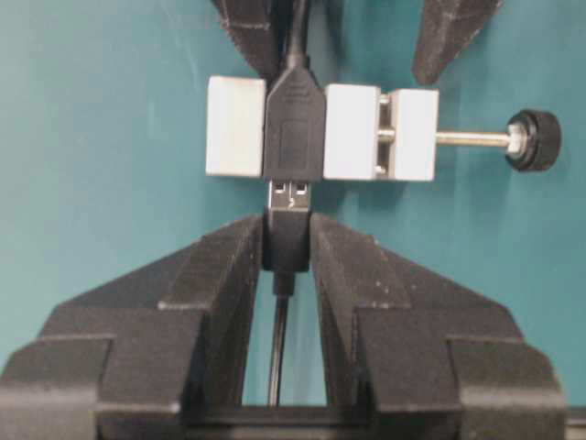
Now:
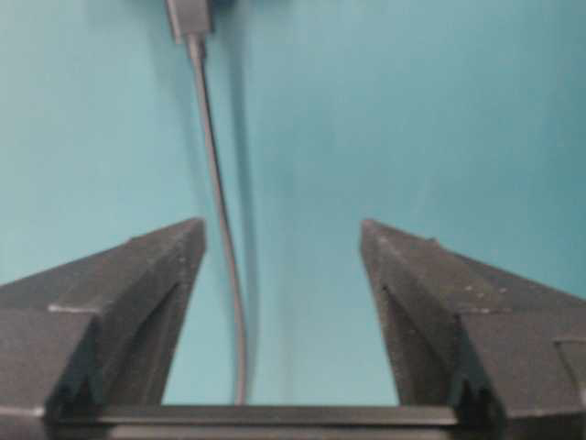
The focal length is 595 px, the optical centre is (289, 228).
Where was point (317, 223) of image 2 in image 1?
out of view
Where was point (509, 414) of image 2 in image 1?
on the gripper
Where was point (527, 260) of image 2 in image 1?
out of view
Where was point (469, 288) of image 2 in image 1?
on the gripper
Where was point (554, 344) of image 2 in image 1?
on the gripper
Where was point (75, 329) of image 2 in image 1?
on the gripper
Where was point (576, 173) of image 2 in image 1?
out of view
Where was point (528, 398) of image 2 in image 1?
on the gripper
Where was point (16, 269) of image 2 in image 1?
out of view
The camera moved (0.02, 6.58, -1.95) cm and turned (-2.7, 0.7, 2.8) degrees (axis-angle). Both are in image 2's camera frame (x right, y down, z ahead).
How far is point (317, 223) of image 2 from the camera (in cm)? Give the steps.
Same point in image 1: out of view, so can't triangulate
Depth ≈ 21.7 cm
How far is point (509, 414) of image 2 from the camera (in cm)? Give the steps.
Same point in image 1: it moves with the camera, so can't triangulate
Depth ≈ 6.6 cm
